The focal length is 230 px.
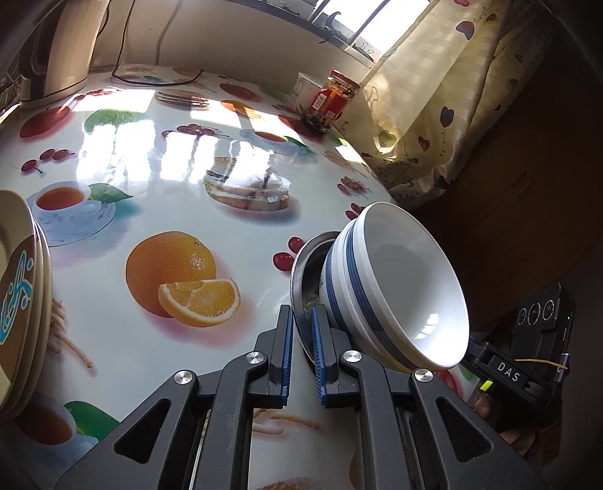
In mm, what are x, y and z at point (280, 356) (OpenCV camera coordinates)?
(-7, 38, 79)

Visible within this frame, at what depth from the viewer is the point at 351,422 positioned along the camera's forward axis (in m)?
0.134

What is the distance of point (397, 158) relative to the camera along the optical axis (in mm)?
577

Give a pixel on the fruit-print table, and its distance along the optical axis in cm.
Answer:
(151, 189), 15.8 cm

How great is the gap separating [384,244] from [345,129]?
0.538m

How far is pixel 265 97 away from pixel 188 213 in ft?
1.332

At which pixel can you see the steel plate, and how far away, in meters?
[302, 271], 0.134 meters

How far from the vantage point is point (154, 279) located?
0.413 ft

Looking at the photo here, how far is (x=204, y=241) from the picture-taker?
0.162 metres

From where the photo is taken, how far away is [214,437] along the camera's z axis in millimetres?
41

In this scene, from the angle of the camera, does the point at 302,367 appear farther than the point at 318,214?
No

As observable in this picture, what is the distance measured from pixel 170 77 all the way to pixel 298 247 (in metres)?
0.425

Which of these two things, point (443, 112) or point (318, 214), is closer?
point (318, 214)

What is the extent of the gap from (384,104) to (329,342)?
633 millimetres

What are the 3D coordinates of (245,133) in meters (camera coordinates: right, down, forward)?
(-0.075, -0.164, 0.282)

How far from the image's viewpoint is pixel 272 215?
0.215m

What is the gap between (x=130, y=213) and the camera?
138mm

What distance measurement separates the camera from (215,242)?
0.166 meters

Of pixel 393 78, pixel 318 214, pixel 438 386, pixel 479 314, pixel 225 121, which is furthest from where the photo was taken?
pixel 479 314
